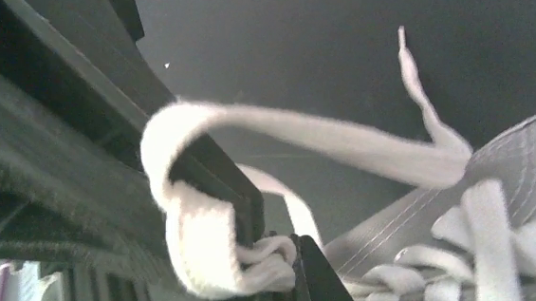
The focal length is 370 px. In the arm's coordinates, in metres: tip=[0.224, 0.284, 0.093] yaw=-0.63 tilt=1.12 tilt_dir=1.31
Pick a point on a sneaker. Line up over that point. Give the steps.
Sneaker: at (467, 266)
Going straight down, the gripper lands at: (283, 254)
Gap right in the picture ~ 0.036 m
Gap up in the picture ~ -0.001 m
Picture right, in the arm's axes = (cos(yaw), sin(yaw)) = (cos(-0.63), sin(-0.63)) = (0.808, -0.589)
Picture up, in the arm's axes = (-sin(yaw), cos(yaw)) = (0.589, 0.808)
Move = gap right * picture right + gap up * picture up = 0.036 * (0.808, -0.589) + (-0.001) * (0.589, 0.808) = (0.028, -0.022) m
New position = tip + move = (0.224, 0.284) + (0.028, -0.022) = (0.252, 0.262) m
Distance to move = sqrt(0.028**2 + (-0.022)**2) = 0.036 m
Lined up already (within 0.02 m)? 0.036 >= 0.02, so no
